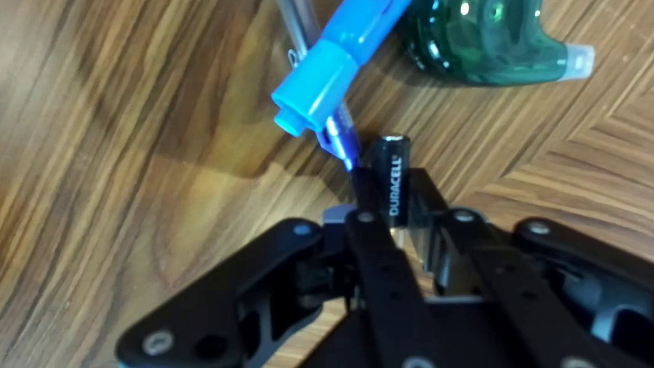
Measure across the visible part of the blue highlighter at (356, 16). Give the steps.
Actual size ~ 1.7 cm
Edge pixels: (340, 4), (385, 37)
Size in the image = sqrt((385 - 340)**2 + (37 - 4)**2) = 56 px
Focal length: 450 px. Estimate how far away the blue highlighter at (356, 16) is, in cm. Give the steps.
Distance from the camera = focal length * actual size / size in the image = 450 * 1.7 / 56 = 13.7 cm
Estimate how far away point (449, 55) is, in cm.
15.4
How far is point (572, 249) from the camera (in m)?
0.11
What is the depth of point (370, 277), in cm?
9.4
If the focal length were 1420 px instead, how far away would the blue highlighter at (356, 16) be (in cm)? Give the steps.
Distance from the camera = focal length * actual size / size in the image = 1420 * 1.7 / 56 = 43.1 cm
